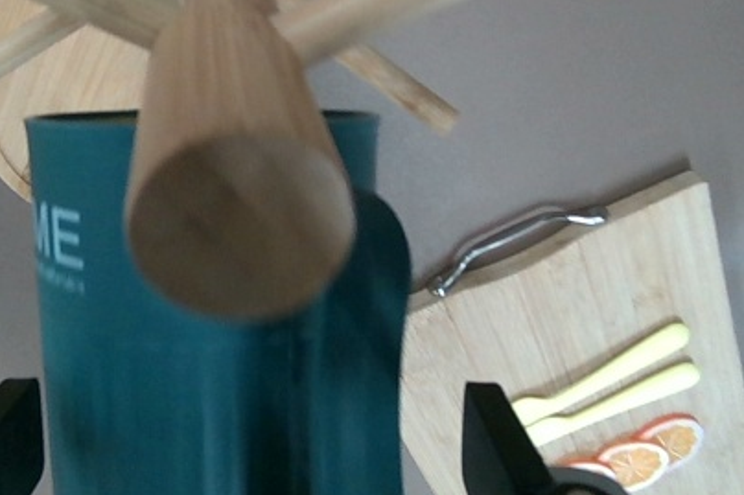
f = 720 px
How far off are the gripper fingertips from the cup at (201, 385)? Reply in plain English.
The cup at (201, 385) lies roughly 55 mm from the fingertips.

